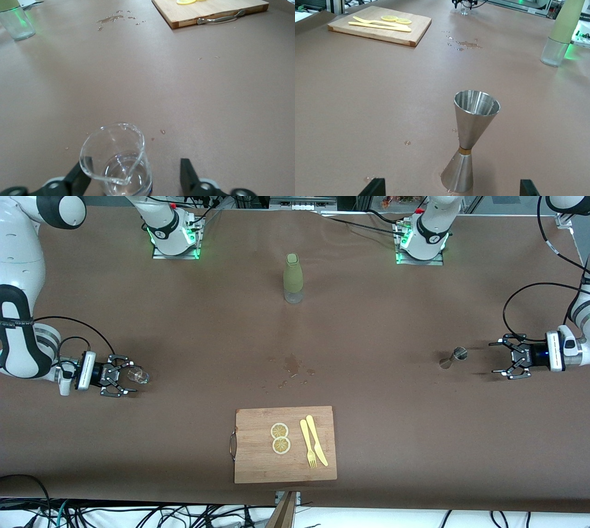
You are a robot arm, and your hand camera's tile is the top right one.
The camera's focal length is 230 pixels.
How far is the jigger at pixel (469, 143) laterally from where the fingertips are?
1.1 cm to the right
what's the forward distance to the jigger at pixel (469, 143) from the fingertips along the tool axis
8.1 cm
